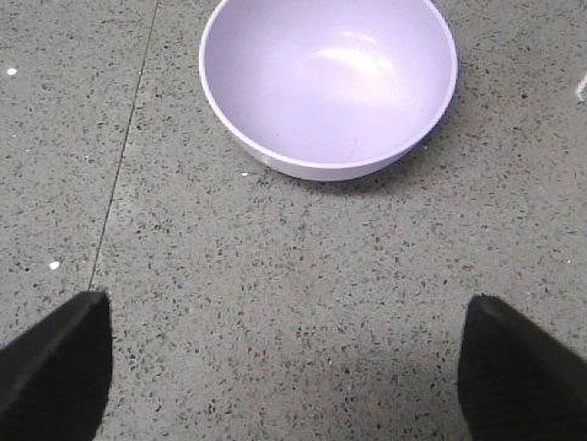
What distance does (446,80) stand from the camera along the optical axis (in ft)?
1.008

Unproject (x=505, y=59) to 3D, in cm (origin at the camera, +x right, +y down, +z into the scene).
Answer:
(13.2, -10.1, 37.9)

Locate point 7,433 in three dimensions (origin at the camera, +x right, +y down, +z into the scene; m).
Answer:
(-0.035, 0.026, 0.078)

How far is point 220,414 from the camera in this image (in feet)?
0.983

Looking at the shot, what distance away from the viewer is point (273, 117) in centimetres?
34.5

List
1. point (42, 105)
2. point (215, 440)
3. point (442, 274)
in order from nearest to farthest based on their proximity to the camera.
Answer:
point (215, 440), point (442, 274), point (42, 105)

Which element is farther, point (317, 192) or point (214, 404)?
point (317, 192)

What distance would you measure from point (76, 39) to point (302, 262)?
0.673ft

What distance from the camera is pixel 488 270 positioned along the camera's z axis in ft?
1.071

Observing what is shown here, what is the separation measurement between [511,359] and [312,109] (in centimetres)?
26.8

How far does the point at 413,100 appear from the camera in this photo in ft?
1.096

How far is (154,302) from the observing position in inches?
12.54

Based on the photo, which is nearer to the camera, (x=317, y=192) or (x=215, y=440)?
(x=215, y=440)

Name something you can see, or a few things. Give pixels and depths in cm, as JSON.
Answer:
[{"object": "bowl", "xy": [330, 65], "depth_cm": 35.9}]

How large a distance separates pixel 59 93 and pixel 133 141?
59mm

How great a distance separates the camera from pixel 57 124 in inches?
14.13

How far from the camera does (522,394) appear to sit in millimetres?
96

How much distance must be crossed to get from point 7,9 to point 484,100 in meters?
0.309
